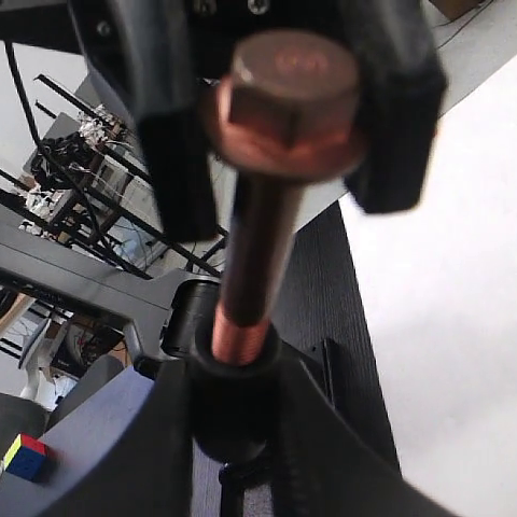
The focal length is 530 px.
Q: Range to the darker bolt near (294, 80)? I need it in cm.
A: 5.7 centimeters
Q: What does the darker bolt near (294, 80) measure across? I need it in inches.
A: 0.5 inches
